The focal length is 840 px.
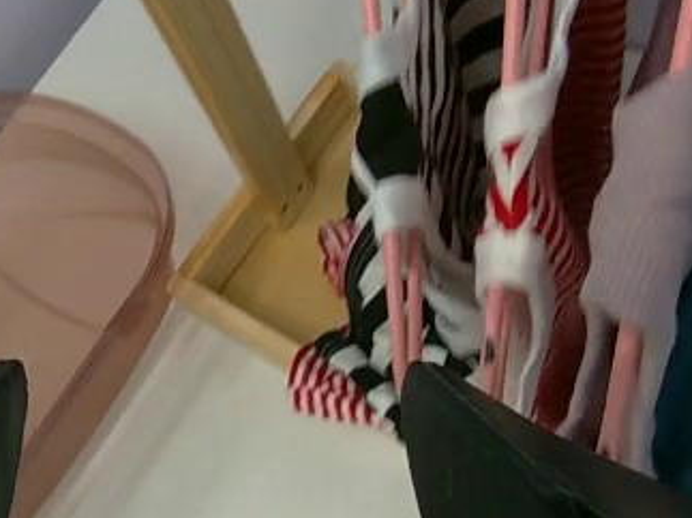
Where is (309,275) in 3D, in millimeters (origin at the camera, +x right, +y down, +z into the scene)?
(-30, 13, 666)

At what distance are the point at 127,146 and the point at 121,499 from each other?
10.72 inches

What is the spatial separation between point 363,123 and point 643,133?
0.077 m

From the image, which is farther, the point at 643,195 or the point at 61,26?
the point at 61,26

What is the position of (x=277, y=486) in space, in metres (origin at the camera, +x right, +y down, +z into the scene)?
(-0.050, 0.164, 0.599)

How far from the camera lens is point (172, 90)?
2.614 feet

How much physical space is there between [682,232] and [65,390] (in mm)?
469

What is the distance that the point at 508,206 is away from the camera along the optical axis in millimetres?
207

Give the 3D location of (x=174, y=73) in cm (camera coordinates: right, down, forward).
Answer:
(-16.8, -18.1, 80.6)

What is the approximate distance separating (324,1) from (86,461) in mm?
473

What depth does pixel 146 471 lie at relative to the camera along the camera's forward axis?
2.048 feet

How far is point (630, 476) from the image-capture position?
9.7 cm

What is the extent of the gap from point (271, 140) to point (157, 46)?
285 millimetres

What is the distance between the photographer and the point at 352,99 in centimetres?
71.0

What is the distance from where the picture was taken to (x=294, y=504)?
23.24 inches

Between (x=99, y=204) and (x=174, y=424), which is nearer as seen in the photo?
(x=174, y=424)

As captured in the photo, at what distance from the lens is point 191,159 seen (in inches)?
29.65

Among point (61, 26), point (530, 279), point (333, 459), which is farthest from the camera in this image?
point (61, 26)

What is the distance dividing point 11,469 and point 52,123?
59.7 cm

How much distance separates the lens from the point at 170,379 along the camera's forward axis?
0.656 m

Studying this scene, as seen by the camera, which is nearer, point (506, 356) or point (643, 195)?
point (643, 195)

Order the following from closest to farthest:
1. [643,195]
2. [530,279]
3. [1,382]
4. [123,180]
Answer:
[1,382] → [643,195] → [530,279] → [123,180]

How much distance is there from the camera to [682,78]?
181mm
